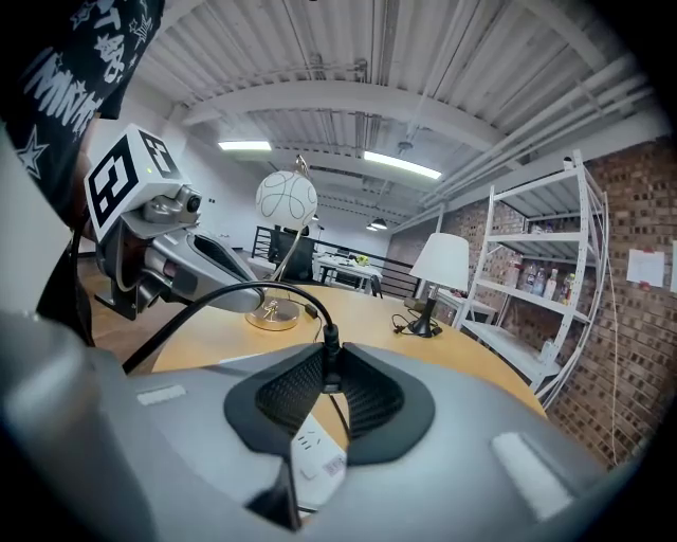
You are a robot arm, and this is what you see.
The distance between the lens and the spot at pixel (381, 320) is 56 cm.
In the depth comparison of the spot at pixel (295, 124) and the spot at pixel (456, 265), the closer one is the spot at pixel (456, 265).
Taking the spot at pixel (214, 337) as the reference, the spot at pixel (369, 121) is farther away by 151 cm.
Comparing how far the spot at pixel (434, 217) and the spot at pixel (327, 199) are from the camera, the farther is the spot at pixel (327, 199).
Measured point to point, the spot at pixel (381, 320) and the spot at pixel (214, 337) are 51 cm apart.
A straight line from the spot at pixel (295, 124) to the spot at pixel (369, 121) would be 126 cm long.
